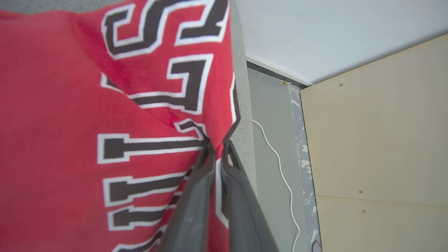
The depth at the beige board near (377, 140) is 0.691 m.
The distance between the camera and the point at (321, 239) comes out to 0.906 m.
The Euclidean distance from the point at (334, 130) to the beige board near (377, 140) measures 0.177 m.
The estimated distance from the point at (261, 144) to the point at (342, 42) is 0.478 m.
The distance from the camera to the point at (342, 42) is 0.595 m.
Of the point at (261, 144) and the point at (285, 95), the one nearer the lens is the point at (261, 144).
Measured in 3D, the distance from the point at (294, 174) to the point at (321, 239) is 0.418 m.
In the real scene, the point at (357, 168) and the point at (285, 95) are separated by 0.482 m, point to point.
